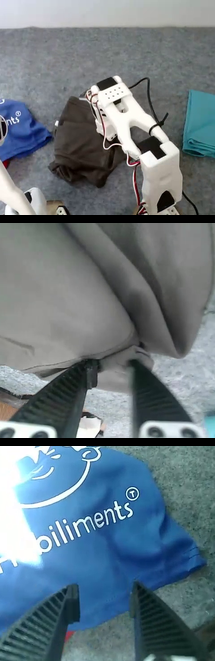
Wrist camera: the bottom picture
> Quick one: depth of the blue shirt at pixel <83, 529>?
Depth: 0.202 m.
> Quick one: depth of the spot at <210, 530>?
Depth: 0.253 m.
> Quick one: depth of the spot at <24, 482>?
Depth: 0.203 m.
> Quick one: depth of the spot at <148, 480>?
Depth: 0.234 m.
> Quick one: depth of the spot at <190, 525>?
Depth: 0.255 m.
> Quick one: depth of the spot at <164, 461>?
Depth: 0.259 m.
